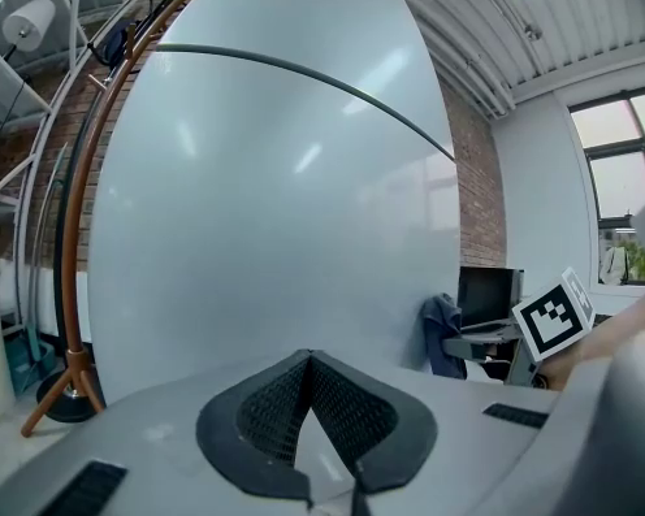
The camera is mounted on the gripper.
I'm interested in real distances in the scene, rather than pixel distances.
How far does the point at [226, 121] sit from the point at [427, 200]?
about 27.6 cm
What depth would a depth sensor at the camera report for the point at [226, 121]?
about 14.3 cm
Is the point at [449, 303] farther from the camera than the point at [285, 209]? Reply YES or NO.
YES
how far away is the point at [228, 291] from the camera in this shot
about 15.2 cm
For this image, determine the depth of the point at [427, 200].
about 27.2 cm
